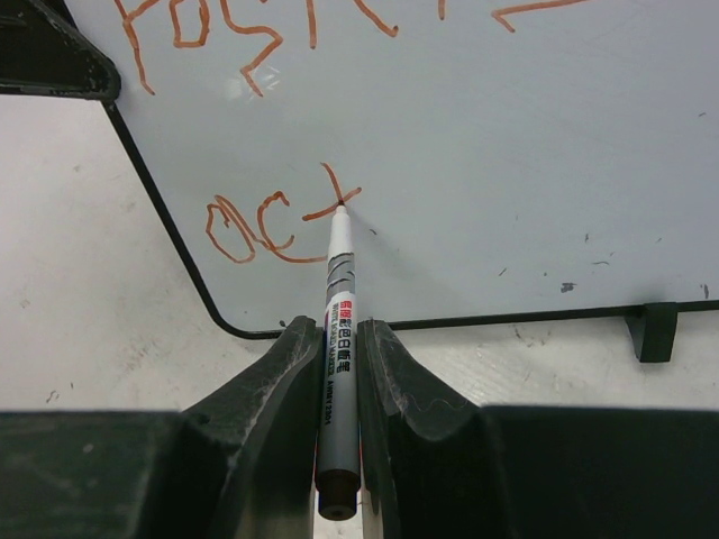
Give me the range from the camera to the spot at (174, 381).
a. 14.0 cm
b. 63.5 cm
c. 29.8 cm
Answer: c
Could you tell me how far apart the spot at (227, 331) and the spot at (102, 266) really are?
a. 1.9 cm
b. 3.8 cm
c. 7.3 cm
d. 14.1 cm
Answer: d
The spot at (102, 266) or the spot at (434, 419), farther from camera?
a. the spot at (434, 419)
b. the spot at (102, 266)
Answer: b
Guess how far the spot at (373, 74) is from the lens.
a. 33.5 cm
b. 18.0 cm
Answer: b
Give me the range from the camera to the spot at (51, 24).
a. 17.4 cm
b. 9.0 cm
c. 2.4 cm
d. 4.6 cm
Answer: a
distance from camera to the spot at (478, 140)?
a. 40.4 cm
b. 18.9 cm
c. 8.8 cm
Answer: b
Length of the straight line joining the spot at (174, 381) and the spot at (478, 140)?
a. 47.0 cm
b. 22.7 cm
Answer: b
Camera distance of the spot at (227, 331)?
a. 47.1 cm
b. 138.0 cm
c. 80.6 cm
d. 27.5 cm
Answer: d
